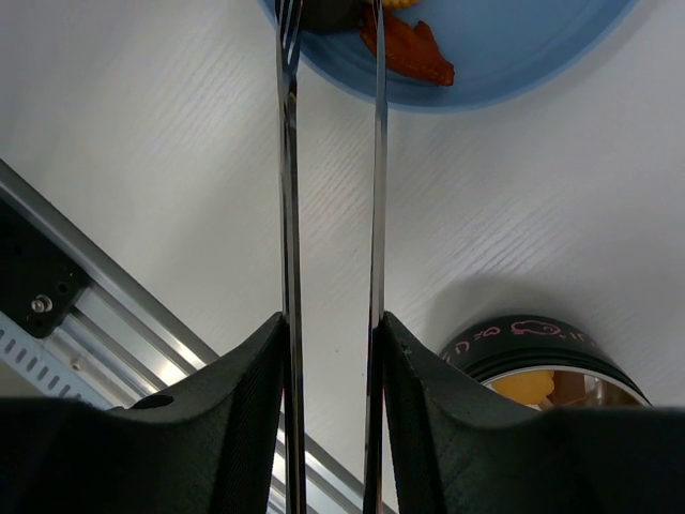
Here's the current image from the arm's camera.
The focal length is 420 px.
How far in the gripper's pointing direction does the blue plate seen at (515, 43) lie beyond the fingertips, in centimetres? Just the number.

13.9

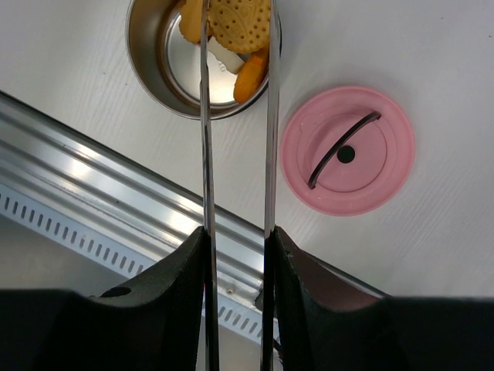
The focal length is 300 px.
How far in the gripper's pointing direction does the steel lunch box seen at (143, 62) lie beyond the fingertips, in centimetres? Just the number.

16.0

